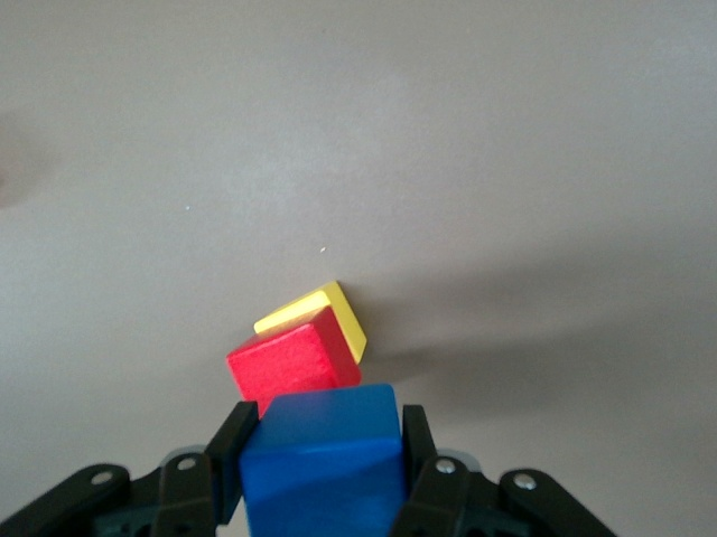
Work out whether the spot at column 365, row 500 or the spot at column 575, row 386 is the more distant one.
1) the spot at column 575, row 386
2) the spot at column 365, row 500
1
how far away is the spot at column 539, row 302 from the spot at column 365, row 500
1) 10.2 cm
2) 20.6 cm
2
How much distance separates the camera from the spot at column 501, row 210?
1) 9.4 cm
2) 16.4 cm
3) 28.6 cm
3
